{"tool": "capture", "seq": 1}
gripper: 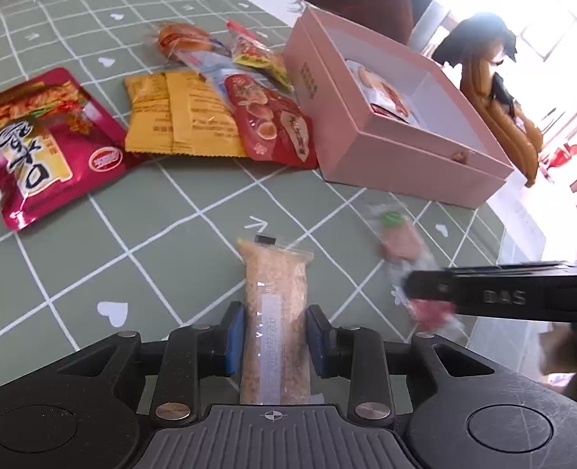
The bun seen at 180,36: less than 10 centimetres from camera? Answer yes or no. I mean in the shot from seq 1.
No.
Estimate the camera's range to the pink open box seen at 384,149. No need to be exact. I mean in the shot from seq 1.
About 23 centimetres from the camera.
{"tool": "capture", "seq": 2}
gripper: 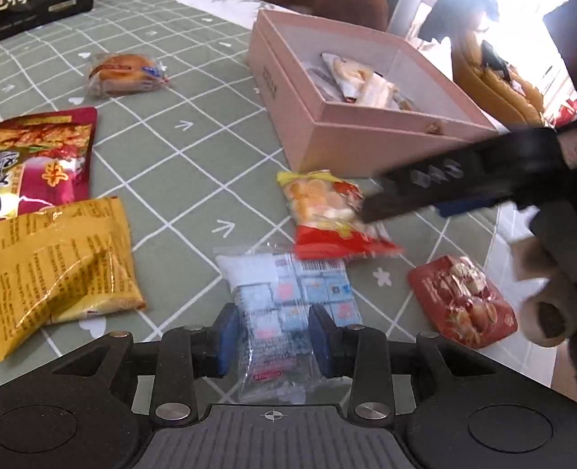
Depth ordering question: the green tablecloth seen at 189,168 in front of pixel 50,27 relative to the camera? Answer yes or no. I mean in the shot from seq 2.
Yes.
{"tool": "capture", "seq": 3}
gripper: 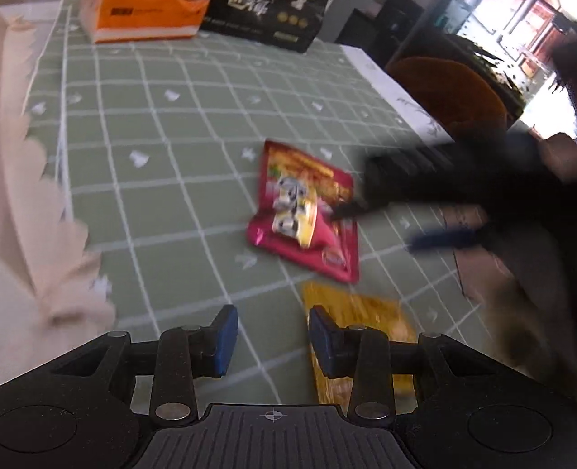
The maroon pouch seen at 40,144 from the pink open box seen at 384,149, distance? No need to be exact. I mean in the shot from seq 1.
It comes to 23 centimetres.
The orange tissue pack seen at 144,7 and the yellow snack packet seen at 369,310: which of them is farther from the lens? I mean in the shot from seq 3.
The orange tissue pack is further away.
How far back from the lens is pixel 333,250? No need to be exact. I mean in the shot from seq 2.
Its depth is about 20 centimetres.
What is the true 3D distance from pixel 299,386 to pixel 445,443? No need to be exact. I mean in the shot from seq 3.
About 16 centimetres apart.
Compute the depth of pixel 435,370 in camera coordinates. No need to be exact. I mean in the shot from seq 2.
It's 7 centimetres away.
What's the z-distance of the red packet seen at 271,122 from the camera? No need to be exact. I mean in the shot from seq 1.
23 centimetres or so.
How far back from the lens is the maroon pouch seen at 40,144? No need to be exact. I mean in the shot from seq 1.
The depth is 15 centimetres.
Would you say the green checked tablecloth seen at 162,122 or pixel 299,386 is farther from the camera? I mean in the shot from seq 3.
That would be the green checked tablecloth seen at 162,122.
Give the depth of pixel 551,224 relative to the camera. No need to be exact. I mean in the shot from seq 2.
12 centimetres.
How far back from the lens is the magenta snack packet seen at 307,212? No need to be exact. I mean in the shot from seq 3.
Close to 27 centimetres.
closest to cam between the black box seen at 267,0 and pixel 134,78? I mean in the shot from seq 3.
It's pixel 134,78.
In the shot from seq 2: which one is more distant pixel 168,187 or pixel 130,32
Looks like pixel 130,32.
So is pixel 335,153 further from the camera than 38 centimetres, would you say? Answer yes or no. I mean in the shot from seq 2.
No.
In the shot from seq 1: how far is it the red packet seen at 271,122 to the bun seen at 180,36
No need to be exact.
Somewhere around 13 centimetres.
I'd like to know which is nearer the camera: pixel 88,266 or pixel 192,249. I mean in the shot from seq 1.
Pixel 88,266 is in front.
